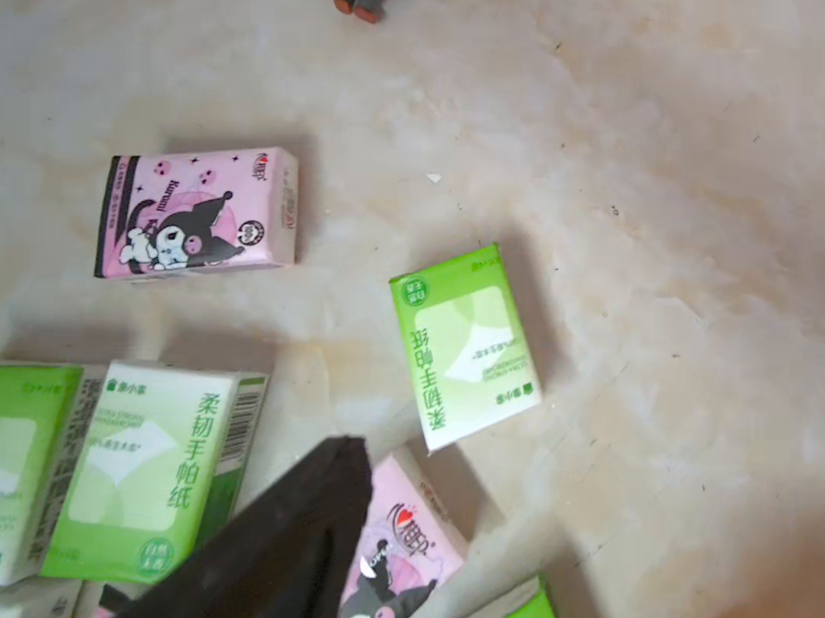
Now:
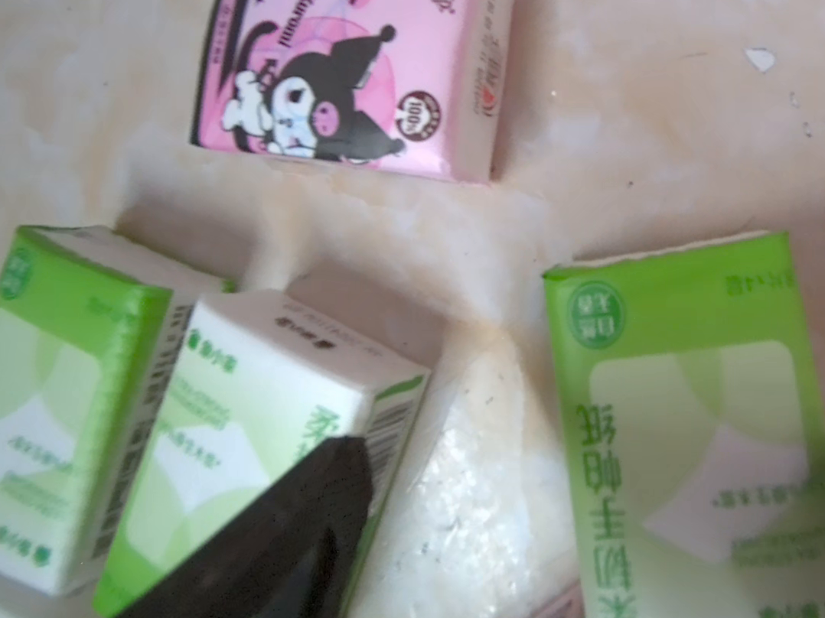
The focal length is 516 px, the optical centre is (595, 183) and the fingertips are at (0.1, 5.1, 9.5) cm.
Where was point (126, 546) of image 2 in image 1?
[70, 522]
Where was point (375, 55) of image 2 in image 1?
[221, 207]
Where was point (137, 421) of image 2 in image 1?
[59, 459]
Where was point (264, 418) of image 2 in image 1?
[169, 411]
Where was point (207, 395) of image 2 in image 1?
[126, 412]
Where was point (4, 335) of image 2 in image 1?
out of view
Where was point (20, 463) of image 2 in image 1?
out of view
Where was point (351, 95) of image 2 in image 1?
[209, 229]
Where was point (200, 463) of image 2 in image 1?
[125, 452]
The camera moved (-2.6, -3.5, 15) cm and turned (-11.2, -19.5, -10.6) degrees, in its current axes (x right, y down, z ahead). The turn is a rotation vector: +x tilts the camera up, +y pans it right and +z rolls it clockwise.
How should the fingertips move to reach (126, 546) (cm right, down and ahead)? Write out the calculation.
Same point in image 1: (70, 522)
Lens distortion: small
Corrected for the turn = (70, 522) rotated by (11.2, 19.5, 10.6) degrees = (338, 280)
Parallax in y = 280 - 546 = -266 px
Pixels from centre = 280 - 183 = 97 px
Depth = (focal length * move down - pixels from centre * move ahead) / parallax = (516 * (-3.5) - 97 * 15) / (-266) = (-1806 - 1455) / (-266) = -3261 / (-266) = 12.3 cm
Right of the camera: about -11.2 cm
Down from the camera: about 8.1 cm
From the fingertips = (right, down, depth) - fingertips = (-11.2, 8.1, 12.3) - (0.1, 5.1, 9.5) = (-11.3, 3.0, 2.8) cm
Would closing now pinch that exact spot? no
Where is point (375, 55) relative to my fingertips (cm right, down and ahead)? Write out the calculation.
Same point in image 1: (221, 207)
Lens distortion: small
Corrected for the turn = (221, 207) rotated by (11.2, 19.5, 10.6) degrees = (448, 64)
Parallax in x = 448 - 375 = 73 px
Pixels from centre = 448 - 595 = -147 px
Depth = (focal length * move right - pixels from centre * move ahead) / parallax = (516 * (-2.6) - (-147) * 15) / 73 = (-1341.6 - (-2205)) / 73 = 863.4 / 73 = 11.8 cm
Right of the camera: about -5.0 cm
Down from the camera: about -2.7 cm
From the fingertips = (right, down, depth) - fingertips = (-5.0, -2.7, 11.8) - (0.1, 5.1, 9.5) = (-5.1, -7.8, 2.3) cm
Would closing now pinch that exact spot? no
